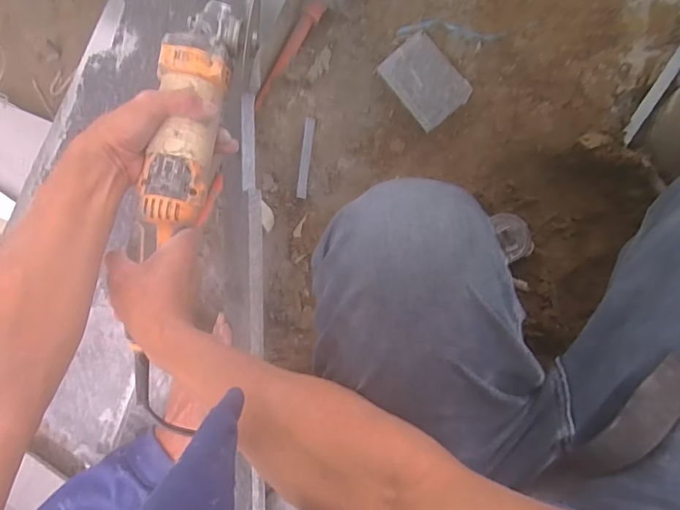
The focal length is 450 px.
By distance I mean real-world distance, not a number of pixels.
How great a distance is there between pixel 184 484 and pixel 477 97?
0.61 meters

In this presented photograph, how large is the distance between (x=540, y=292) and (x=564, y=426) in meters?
0.31

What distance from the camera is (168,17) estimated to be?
0.61 metres

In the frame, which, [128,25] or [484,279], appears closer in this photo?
[484,279]

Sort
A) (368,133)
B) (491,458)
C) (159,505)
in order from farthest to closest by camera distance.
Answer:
1. (368,133)
2. (491,458)
3. (159,505)

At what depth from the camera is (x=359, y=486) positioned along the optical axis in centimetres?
27.5

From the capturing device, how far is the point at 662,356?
34.8 cm

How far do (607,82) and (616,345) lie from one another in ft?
1.28

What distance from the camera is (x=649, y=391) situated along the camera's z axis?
0.34m

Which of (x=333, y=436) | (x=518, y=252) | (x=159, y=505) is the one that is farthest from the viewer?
(x=518, y=252)

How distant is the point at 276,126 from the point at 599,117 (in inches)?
17.86

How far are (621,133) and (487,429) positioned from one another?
0.46 m

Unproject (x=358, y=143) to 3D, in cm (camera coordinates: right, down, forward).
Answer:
(2.8, -17.0, 68.4)

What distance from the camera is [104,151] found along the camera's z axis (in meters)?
0.42

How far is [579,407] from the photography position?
347 millimetres

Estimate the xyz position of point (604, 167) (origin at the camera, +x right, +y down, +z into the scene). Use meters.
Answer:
(0.343, -0.113, 0.581)

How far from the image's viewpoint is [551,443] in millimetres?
345

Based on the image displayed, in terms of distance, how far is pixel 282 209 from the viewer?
70.1 centimetres

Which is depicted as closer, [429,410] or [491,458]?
[429,410]

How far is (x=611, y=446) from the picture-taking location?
33.1cm

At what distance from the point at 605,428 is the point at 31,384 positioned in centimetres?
40.7

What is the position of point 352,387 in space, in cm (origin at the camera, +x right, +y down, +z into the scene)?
(0.9, 9.7, 32.8)

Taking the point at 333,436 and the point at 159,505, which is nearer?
the point at 159,505
